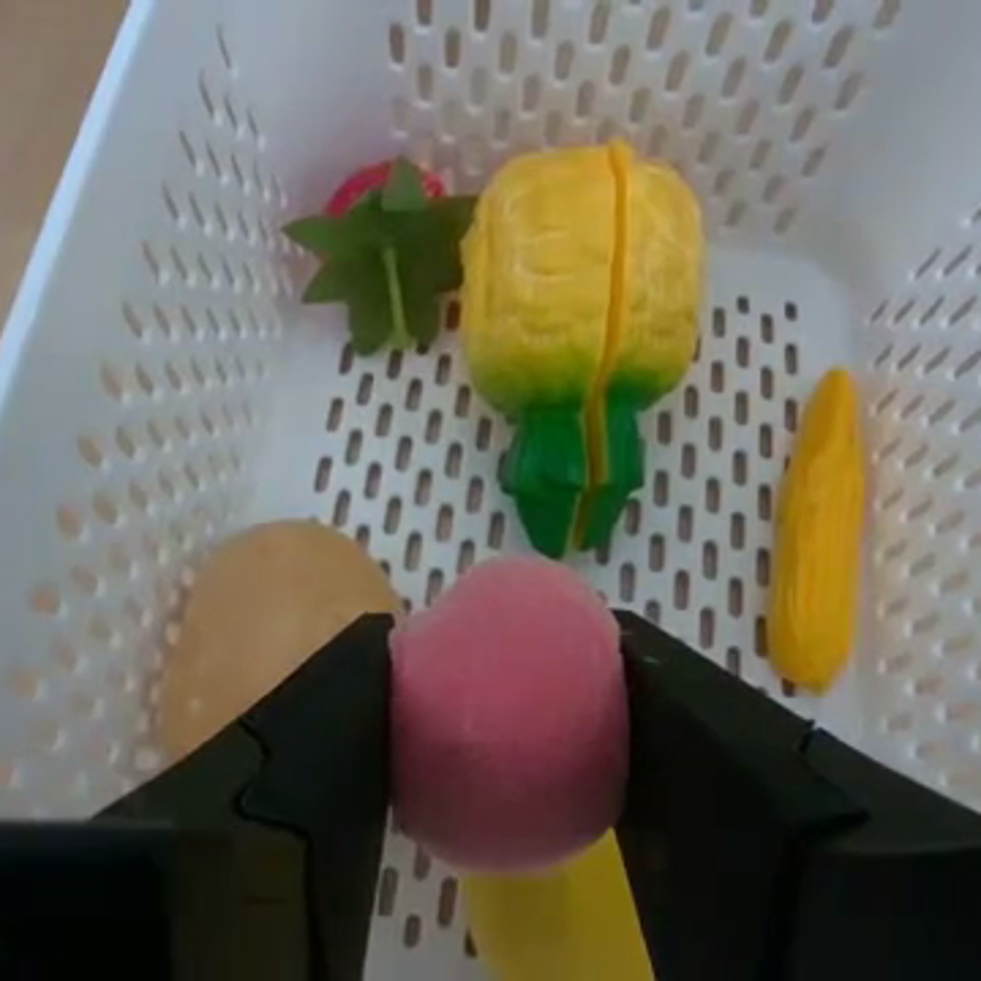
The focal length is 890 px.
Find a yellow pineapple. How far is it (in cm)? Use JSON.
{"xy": [581, 273], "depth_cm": 15.8}
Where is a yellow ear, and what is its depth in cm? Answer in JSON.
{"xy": [818, 530], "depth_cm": 17.2}
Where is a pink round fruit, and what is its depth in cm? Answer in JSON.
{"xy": [508, 715], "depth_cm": 8.5}
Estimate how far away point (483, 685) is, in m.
0.086
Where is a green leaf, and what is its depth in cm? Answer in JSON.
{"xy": [371, 230], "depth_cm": 17.8}
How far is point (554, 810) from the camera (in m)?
0.087
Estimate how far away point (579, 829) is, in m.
0.088
